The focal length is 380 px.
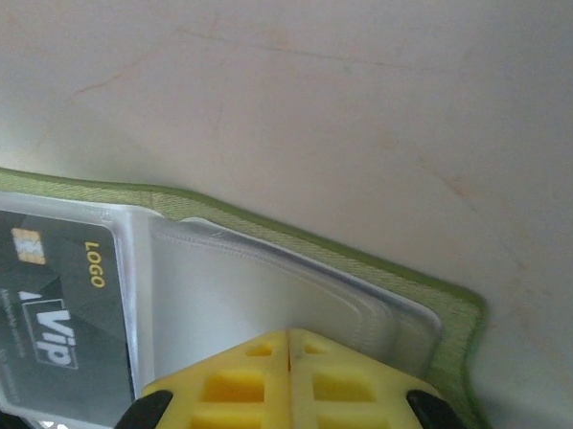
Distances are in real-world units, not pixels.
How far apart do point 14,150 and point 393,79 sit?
0.152m

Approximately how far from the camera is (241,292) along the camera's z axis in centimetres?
9.7

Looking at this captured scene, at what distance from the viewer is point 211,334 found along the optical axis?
0.106 meters

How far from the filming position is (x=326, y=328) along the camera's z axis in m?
0.088

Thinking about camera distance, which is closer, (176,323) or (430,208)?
(430,208)

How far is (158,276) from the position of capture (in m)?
0.106

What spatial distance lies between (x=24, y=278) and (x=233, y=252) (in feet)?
0.236

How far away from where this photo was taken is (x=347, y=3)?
0.065 meters

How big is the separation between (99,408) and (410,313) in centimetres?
11.7

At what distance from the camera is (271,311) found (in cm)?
9.4

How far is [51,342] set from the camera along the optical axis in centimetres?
12.4

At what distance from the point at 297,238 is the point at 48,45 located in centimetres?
10.0

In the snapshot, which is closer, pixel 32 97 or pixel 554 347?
pixel 554 347

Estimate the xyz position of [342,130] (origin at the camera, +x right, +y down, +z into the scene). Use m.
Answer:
(0.011, -0.016, 0.074)

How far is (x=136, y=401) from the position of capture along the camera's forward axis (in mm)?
61

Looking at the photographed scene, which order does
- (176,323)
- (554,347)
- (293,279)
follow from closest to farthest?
1. (554,347)
2. (293,279)
3. (176,323)

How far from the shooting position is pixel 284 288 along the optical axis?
3.55 inches

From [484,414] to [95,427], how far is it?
130 mm

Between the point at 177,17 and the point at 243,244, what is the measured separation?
0.180 ft

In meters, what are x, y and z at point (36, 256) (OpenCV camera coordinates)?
(-0.074, 0.012, 0.110)

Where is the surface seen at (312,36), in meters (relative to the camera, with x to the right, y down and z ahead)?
(0.005, -0.033, 0.071)

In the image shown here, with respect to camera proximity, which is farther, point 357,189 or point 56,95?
point 56,95

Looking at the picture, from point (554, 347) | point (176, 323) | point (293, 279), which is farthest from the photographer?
point (176, 323)
